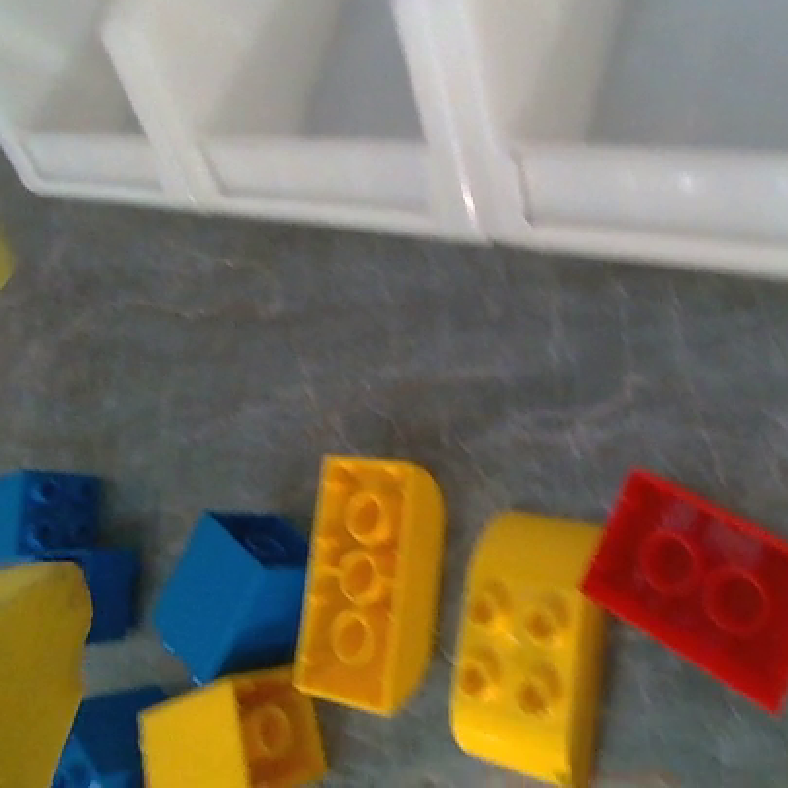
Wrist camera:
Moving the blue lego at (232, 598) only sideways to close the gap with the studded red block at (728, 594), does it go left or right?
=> Right
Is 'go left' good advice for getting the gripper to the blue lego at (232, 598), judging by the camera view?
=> Yes
